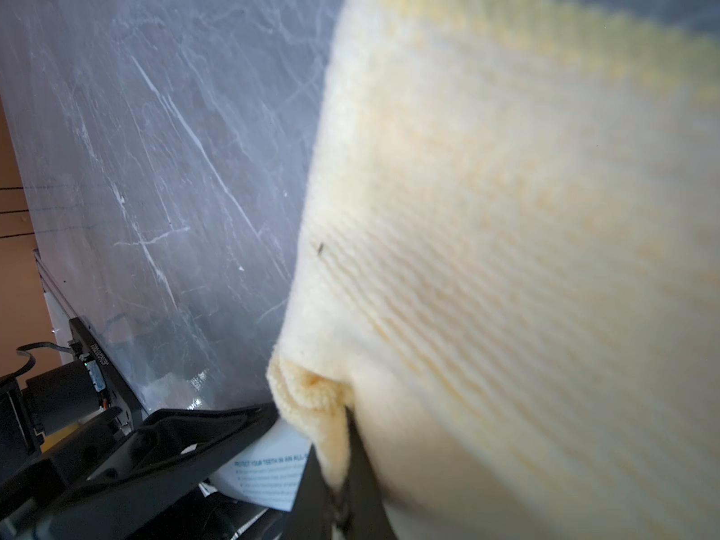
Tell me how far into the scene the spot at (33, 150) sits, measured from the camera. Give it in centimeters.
33.3
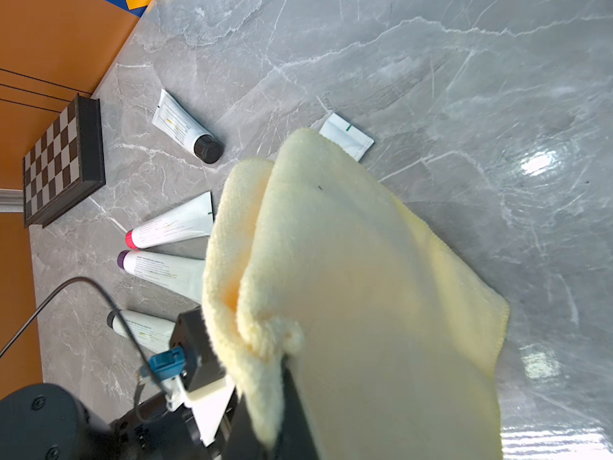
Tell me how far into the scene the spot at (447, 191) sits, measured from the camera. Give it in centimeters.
25.9
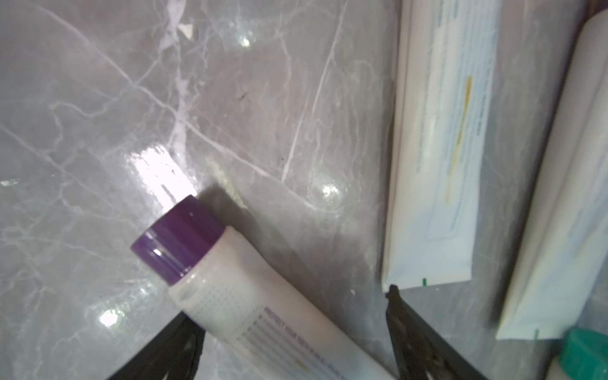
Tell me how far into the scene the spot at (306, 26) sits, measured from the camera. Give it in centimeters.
9.5
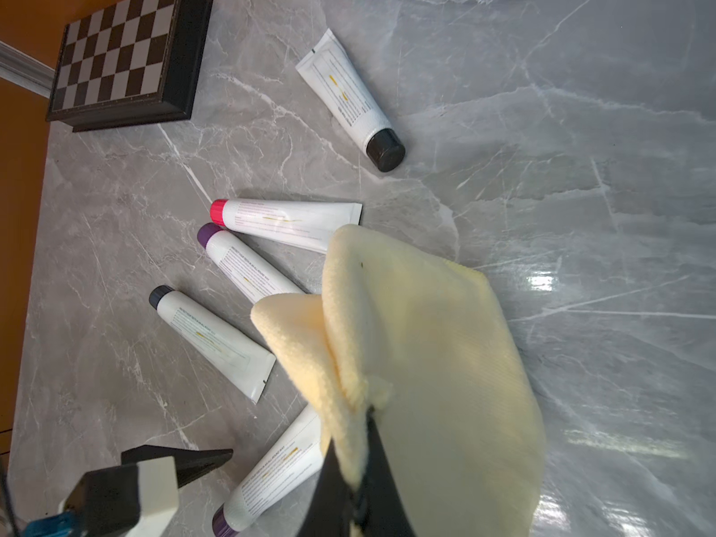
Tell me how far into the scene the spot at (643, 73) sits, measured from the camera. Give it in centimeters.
19.7
